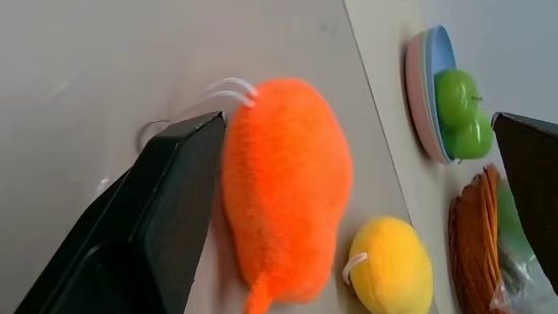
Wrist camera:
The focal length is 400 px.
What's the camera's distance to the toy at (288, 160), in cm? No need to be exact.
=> 16
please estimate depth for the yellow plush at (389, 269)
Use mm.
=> 251
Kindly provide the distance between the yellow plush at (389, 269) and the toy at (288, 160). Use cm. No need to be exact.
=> 13
